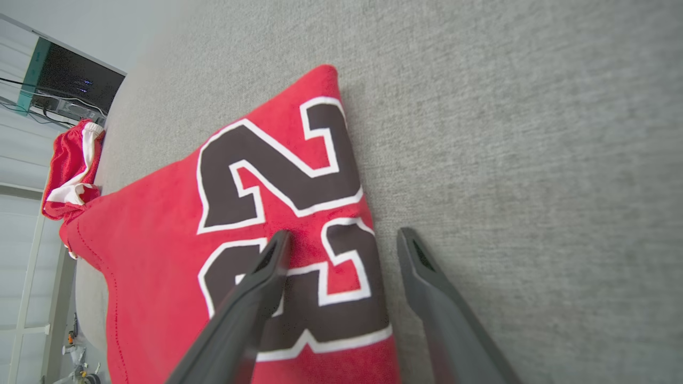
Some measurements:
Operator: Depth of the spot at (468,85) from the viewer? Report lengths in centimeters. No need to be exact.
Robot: about 9 centimeters
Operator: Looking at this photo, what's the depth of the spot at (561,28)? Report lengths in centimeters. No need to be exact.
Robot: about 7 centimeters
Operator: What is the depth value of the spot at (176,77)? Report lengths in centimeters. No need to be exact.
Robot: about 24 centimeters
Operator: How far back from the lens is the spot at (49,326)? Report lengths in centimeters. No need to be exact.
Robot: about 166 centimeters
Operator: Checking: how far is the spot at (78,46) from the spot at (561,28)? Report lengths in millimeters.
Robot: about 1192 millimeters
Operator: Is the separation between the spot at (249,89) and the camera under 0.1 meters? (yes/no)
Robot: no
